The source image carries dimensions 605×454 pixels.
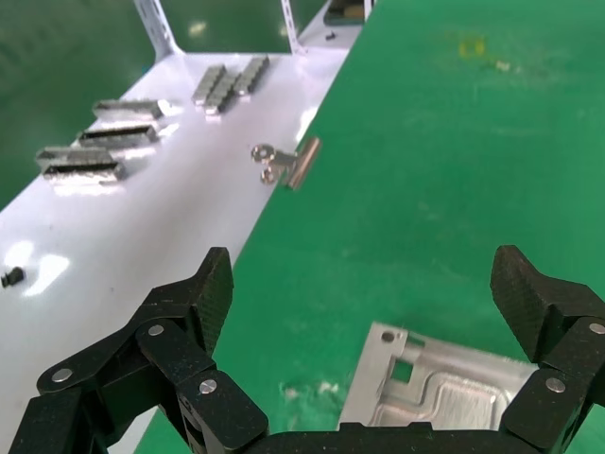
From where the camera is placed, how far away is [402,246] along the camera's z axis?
33.0 centimetres

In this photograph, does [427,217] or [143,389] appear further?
[427,217]

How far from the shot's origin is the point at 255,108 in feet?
2.28

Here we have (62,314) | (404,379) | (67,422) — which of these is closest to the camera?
(67,422)

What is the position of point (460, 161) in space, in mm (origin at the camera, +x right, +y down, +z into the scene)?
(151, -63, 382)

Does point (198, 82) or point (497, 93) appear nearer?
point (497, 93)

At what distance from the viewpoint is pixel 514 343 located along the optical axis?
0.26 metres

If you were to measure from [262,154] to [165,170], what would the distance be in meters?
0.33

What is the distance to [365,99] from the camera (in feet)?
1.54

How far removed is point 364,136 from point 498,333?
240mm

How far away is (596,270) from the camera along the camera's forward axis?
11.27 inches

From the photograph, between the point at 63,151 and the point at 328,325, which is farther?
the point at 63,151

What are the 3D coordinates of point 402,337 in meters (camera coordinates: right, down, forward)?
(0.061, 0.067, 0.247)

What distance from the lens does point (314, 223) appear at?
36.1 cm

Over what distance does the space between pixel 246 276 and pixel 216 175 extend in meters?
0.29

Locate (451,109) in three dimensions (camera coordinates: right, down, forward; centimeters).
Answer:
(16.1, -12.7, 43.5)

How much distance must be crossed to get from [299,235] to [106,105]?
0.56m

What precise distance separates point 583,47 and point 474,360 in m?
0.44

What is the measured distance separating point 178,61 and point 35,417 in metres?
0.88

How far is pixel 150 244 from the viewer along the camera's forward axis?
530 millimetres

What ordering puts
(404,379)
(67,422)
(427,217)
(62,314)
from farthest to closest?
(62,314) > (427,217) > (404,379) > (67,422)

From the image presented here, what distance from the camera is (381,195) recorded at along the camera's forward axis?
370 mm

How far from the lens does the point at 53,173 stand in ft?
2.13
